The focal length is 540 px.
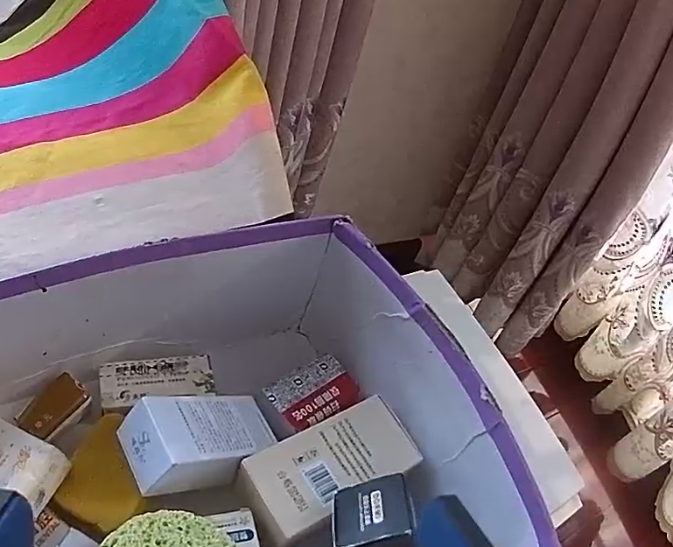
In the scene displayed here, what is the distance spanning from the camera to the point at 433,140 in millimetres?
981

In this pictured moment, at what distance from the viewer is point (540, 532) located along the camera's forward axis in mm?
232

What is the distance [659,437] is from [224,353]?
82.9cm

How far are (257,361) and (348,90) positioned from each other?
526 millimetres

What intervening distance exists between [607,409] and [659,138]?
0.545 meters

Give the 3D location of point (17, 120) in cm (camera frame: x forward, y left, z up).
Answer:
(34.2, 23.1, 12.4)

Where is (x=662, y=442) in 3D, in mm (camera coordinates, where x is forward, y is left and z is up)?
(807, -601, -269)

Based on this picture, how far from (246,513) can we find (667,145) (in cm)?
77.6

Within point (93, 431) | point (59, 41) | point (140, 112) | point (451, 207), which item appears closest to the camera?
point (93, 431)

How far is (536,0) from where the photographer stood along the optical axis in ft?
2.566

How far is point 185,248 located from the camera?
0.288 meters

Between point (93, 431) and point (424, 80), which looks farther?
point (424, 80)

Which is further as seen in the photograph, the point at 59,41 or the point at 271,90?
the point at 271,90

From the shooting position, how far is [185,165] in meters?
0.342

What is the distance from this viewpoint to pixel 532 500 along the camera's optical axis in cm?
24.1

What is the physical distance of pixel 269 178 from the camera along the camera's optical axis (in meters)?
0.342

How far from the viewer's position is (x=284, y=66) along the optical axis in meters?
0.652
